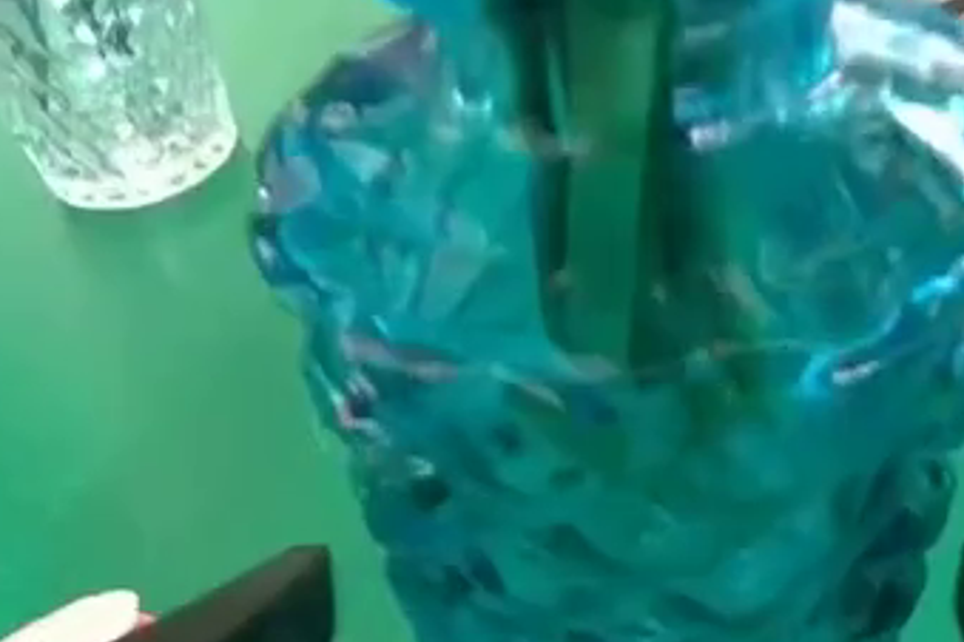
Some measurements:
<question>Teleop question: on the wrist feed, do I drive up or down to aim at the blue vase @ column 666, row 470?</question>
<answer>Up.</answer>
